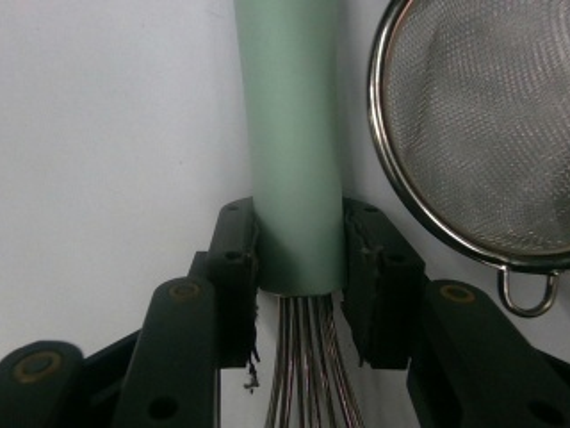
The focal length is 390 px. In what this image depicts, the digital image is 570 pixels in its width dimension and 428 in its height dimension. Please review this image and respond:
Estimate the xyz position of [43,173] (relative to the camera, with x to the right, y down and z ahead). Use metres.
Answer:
(-0.074, -0.012, 0.114)

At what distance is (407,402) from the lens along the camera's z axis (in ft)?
0.381

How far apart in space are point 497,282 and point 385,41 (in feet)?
0.245

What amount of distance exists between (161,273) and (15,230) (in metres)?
0.049

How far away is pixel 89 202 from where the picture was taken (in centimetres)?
11.4

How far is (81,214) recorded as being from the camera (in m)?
0.115

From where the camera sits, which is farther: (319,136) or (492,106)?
(492,106)

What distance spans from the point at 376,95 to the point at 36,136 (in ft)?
0.330

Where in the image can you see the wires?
(310,366)

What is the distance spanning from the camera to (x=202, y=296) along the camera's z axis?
0.225 feet

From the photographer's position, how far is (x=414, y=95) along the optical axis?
4.22 inches

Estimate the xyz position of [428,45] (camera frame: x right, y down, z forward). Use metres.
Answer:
(0.038, -0.045, 0.106)

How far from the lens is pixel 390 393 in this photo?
0.116 m

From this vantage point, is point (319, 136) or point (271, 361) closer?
point (319, 136)

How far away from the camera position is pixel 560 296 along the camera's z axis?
4.37 inches

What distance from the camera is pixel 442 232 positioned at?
8.3cm

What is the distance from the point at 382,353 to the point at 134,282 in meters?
0.076

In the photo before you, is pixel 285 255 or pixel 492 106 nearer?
pixel 285 255
